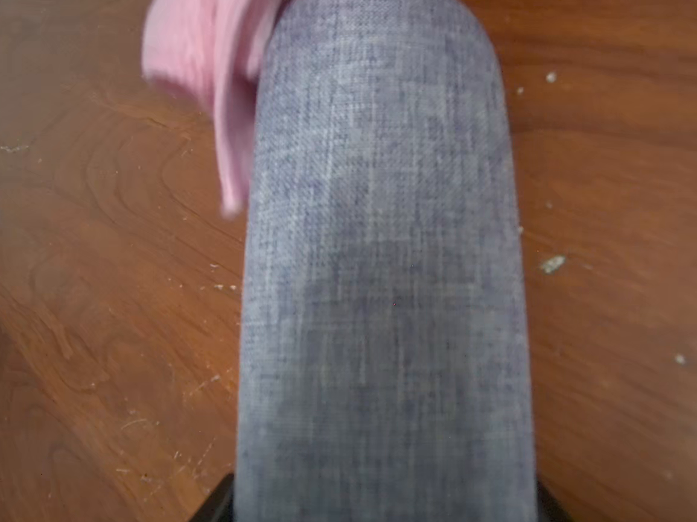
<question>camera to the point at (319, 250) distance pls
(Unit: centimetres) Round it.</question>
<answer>8 cm.</answer>
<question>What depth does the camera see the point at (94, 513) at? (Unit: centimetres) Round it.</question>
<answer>20 cm.</answer>
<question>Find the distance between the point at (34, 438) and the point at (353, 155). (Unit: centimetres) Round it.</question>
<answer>27 cm.</answer>
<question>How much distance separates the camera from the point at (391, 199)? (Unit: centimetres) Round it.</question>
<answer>8 cm.</answer>
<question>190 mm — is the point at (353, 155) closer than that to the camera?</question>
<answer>Yes.</answer>
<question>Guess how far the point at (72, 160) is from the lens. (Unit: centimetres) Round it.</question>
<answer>26 cm.</answer>
